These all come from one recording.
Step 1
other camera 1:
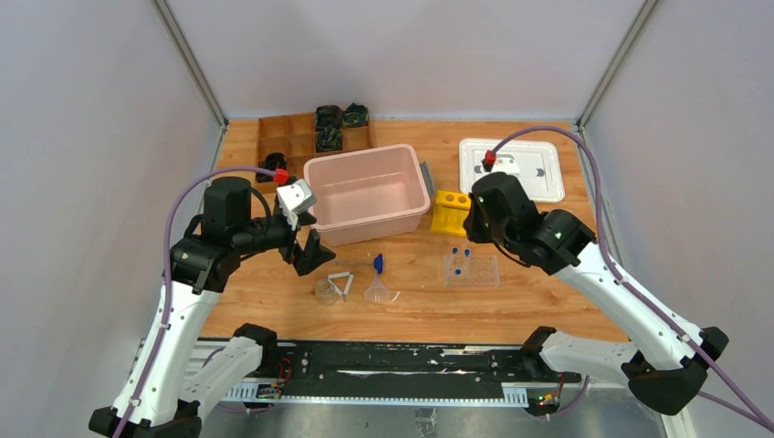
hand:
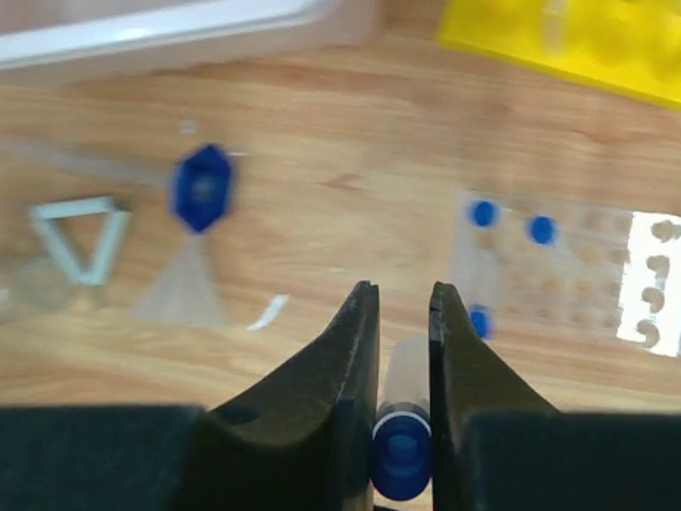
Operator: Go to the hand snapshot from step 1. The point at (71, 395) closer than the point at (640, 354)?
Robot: Nope.
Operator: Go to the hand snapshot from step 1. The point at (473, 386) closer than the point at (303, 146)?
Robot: Yep.
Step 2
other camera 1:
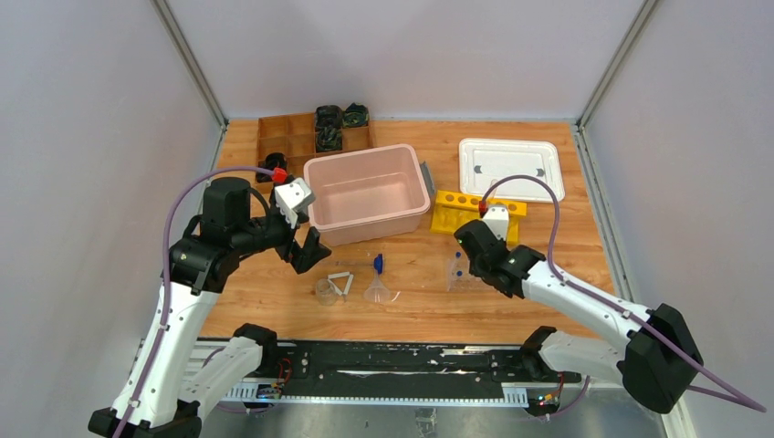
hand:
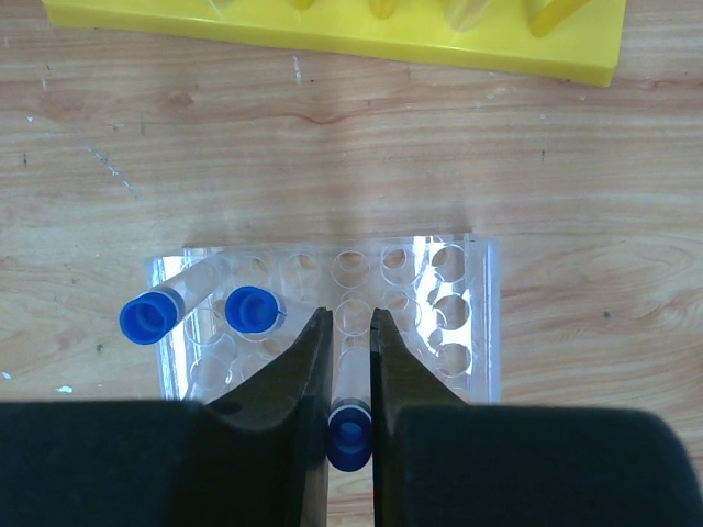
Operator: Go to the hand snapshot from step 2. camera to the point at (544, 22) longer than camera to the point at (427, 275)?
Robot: Nope.
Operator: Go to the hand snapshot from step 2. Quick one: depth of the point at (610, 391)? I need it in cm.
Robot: 22.1
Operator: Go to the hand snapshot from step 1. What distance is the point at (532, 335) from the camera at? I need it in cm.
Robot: 37.4
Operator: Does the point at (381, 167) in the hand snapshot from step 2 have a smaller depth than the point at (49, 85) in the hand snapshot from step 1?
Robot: Yep.
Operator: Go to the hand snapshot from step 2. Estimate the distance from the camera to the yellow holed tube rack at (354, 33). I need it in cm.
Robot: 18.6
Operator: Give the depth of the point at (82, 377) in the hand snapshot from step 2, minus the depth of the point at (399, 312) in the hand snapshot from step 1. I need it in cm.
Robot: 9.9
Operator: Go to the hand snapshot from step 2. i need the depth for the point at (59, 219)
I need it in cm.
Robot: 21.0
